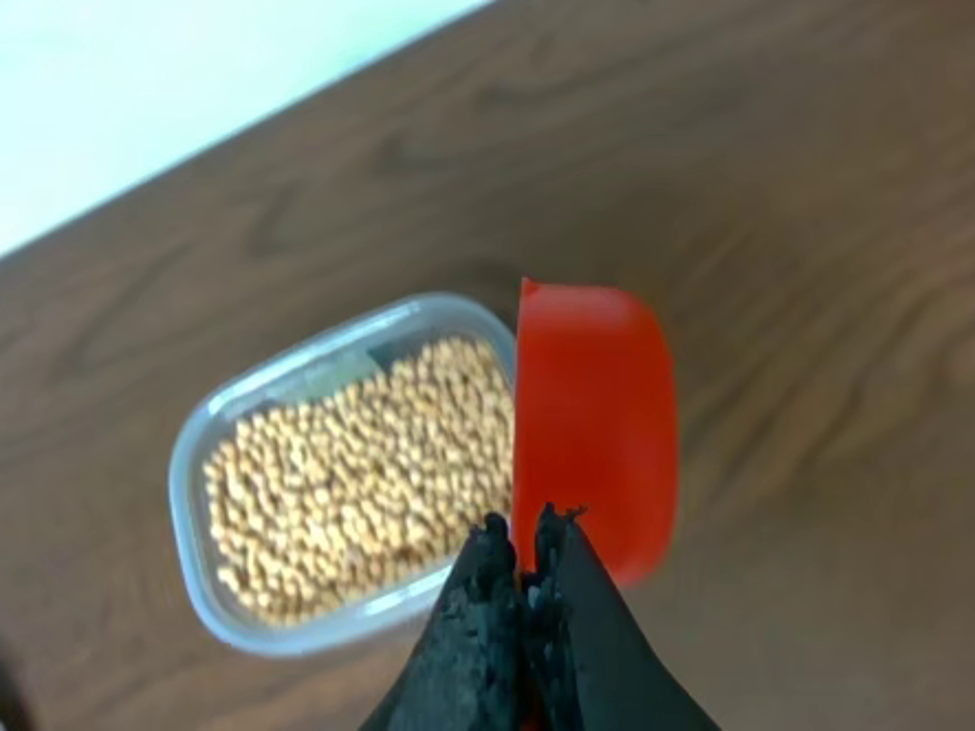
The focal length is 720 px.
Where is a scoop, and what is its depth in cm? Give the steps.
Pixel: (593, 437)
Edges: (516, 430), (677, 435)
Apparent size = sqrt((677 - 516)^2 + (435 - 430)^2) = 161 px
True size: about 2.6 cm
Distance from the camera = focal length * true size / apparent size = 720 * 2.6 / 161 = 11.6 cm
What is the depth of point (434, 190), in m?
0.43
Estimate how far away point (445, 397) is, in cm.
31.9
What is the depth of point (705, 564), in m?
0.32
